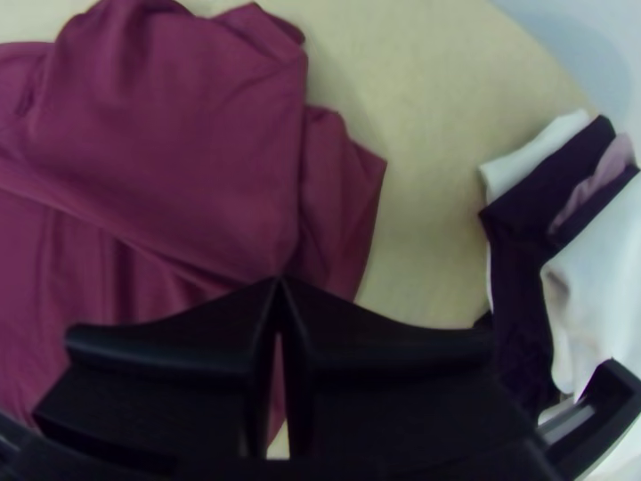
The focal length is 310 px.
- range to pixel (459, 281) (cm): 20.6
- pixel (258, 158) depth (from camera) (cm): 15.1
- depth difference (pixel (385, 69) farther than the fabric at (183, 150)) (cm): 3.0
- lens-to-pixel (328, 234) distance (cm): 16.2
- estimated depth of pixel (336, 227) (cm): 16.3
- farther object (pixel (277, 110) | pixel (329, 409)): pixel (277, 110)
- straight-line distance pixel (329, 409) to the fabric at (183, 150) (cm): 14.7
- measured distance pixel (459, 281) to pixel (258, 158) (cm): 16.2
